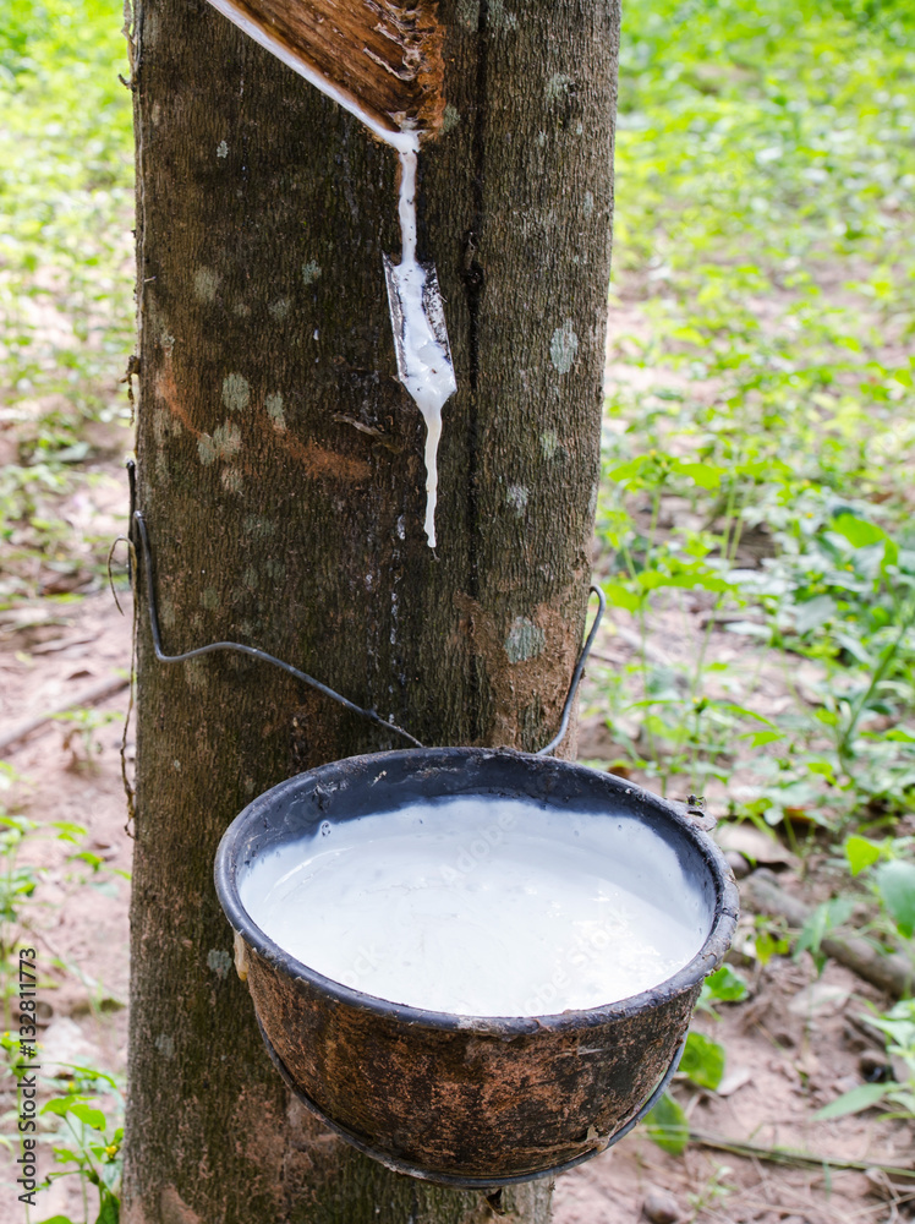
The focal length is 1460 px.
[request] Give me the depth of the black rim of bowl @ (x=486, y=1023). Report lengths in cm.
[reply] 39.9cm
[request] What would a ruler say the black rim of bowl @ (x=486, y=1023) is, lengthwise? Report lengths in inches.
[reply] 5.9in
